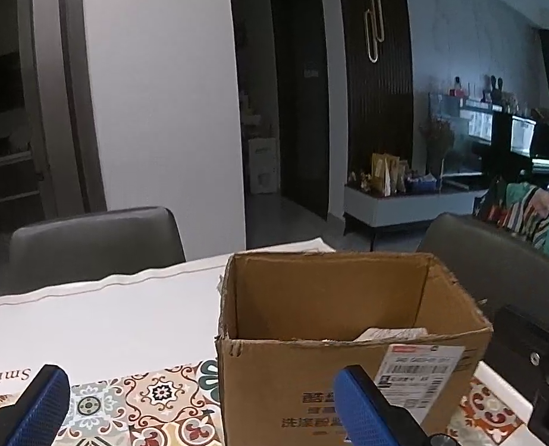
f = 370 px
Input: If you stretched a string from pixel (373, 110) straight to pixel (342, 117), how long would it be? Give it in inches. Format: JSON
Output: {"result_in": 9.9}
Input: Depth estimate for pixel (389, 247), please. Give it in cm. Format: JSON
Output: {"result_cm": 255.7}
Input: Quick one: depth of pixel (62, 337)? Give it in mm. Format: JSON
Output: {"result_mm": 461}
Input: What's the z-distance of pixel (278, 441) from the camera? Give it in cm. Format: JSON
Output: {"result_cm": 29.6}
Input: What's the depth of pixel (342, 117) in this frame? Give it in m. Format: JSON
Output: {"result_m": 2.646}
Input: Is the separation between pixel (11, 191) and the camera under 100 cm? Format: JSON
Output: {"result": false}
